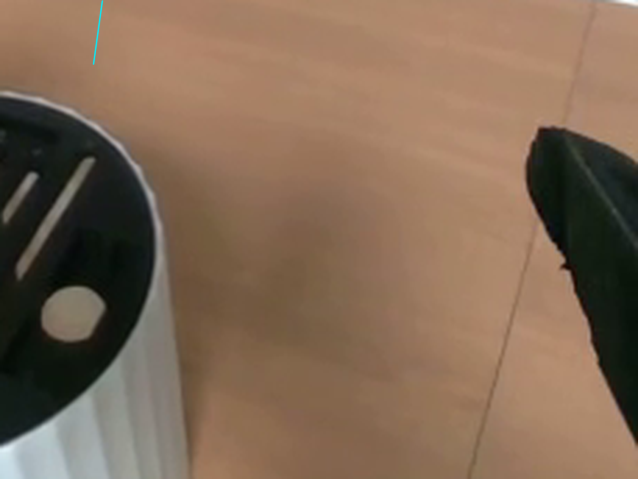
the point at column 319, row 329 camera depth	20 inches
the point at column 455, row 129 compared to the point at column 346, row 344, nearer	the point at column 346, row 344
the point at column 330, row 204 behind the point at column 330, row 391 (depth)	3 inches
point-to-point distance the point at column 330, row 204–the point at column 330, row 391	5 inches
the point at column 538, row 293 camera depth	22 inches
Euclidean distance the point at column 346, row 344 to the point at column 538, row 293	5 inches
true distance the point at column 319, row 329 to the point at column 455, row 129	7 inches
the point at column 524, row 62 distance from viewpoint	26 inches
